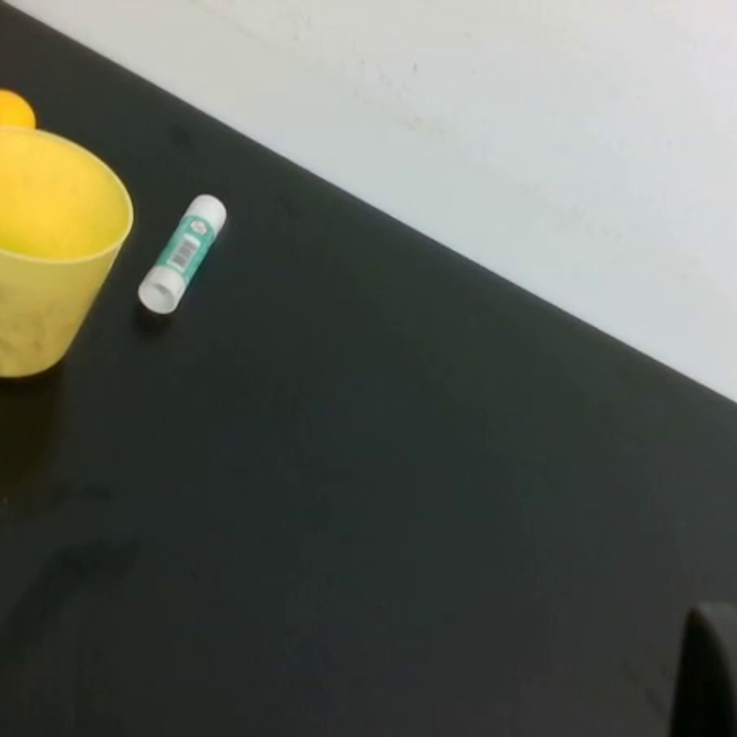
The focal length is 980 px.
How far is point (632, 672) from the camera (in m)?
0.49
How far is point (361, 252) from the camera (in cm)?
61.5
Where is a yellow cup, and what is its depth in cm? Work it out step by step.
Location: (30, 218)
Opposite edges: (29, 129), (29, 375)
Size in pixels = 375 - 129 = 246 px
Actual size ~ 10.6 cm
Distance from the camera = focal length * actual size / size in pixels = 980 * 10.6 / 246 = 42.2 cm
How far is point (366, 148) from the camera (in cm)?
63.8
